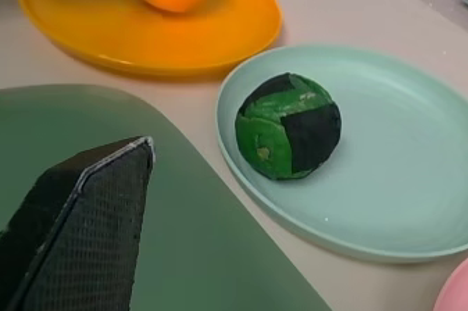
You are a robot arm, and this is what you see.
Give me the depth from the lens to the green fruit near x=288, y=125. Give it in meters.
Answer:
0.299 m
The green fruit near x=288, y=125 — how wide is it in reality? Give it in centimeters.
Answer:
6.0 cm
